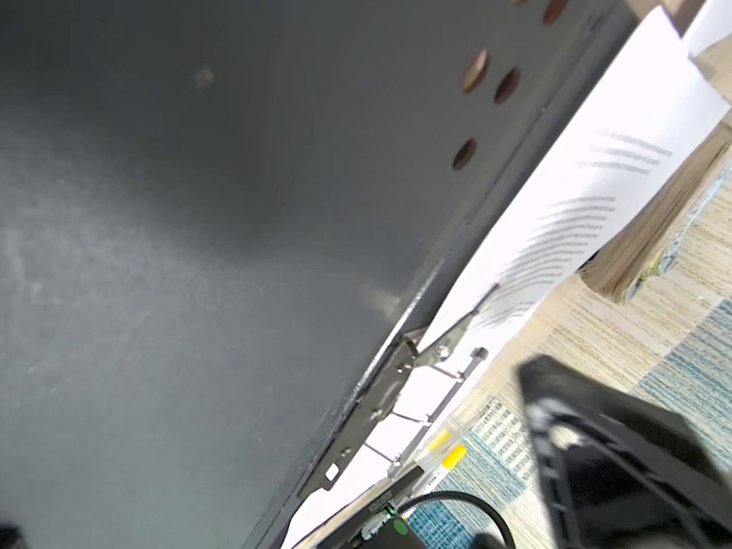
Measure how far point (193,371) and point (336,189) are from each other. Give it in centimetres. Around 4.5cm
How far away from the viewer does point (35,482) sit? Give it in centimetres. Around 7.5cm
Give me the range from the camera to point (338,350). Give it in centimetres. Around 13.9cm
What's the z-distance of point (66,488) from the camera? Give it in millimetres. Around 83mm
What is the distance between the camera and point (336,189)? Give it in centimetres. Around 8.9cm
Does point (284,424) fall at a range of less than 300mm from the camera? Yes
